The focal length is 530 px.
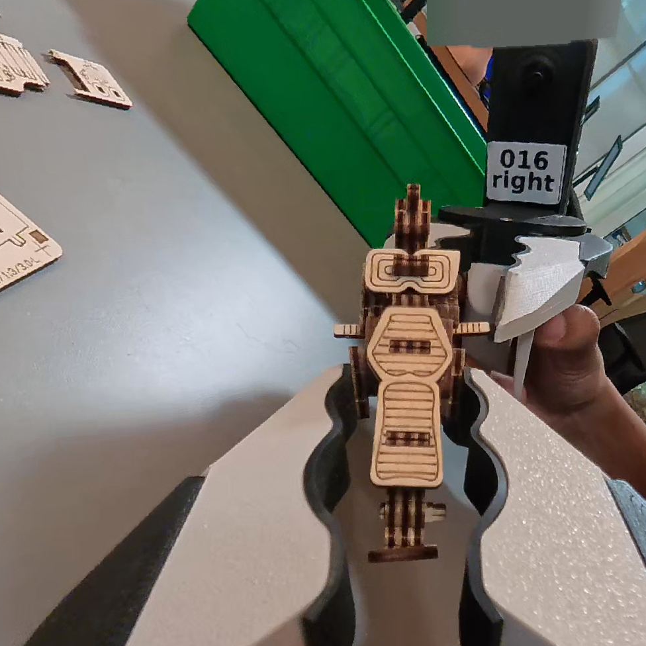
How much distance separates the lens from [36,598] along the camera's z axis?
12.6 centimetres

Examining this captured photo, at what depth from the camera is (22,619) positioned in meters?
0.122

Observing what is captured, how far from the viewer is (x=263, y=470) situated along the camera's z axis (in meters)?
0.095

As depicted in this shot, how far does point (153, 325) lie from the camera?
21.3cm

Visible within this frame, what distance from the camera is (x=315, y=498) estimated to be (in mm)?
88

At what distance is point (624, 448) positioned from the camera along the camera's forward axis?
0.975ft

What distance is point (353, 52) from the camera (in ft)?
1.274

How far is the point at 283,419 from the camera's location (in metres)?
0.109

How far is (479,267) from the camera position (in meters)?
0.274
